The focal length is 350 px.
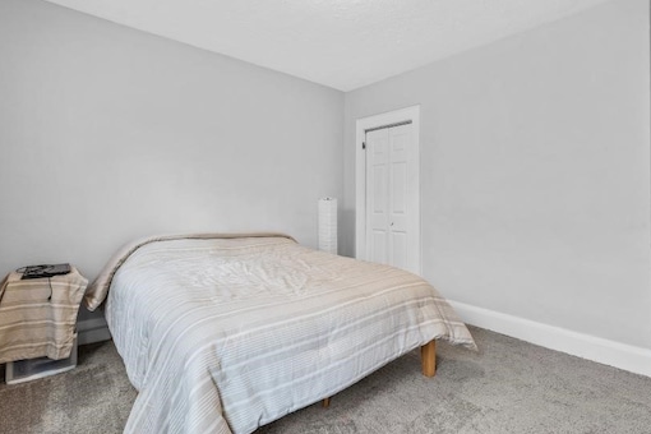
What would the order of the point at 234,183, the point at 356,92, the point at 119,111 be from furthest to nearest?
the point at 356,92, the point at 234,183, the point at 119,111

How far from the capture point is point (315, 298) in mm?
1811

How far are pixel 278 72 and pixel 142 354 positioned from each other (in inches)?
124

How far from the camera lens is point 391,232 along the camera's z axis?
4030 millimetres

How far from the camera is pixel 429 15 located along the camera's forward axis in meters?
2.59

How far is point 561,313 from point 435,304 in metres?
1.21

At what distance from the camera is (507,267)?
2964mm

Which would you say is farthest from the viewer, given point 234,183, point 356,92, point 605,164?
point 356,92

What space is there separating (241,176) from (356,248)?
1.67 meters

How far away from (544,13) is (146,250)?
11.5ft

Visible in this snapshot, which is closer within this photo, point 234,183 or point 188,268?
point 188,268

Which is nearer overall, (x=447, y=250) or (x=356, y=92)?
(x=447, y=250)

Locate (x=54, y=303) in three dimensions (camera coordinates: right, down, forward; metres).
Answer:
(-1.67, 0.53, 2.36)

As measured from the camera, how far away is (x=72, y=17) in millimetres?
2814

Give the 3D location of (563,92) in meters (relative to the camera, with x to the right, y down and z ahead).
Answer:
(1.86, -0.97, 2.55)

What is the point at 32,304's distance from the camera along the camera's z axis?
7.62ft

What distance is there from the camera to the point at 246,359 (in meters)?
1.44

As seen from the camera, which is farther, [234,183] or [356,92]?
[356,92]

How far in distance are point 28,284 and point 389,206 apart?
3119 millimetres

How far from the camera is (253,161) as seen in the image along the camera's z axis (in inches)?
149

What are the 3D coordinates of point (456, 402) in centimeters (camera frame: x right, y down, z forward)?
(74, 104, 197)

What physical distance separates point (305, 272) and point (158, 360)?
3.41 feet

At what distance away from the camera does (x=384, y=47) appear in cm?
319
